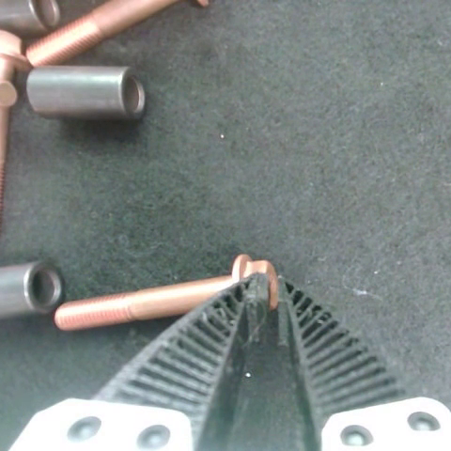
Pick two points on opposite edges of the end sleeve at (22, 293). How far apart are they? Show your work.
Actual size ≈ 1.7 cm
Edges: (20, 265), (25, 314)
Size in pixels = √((25 − 20)² + (314 − 265)²) = 49 px
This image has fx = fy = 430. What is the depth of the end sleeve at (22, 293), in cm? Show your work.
Distance = focal length × actual size ÷ size in pixels = 430 × 1.7 ÷ 49 = 14.9 cm
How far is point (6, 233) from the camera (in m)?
0.162
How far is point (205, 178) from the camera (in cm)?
15.3
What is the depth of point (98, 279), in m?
0.155
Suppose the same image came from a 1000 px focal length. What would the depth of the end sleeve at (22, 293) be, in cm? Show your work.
Distance = focal length × actual size ÷ size in pixels = 1000 × 1.7 ÷ 49 = 34.7 cm
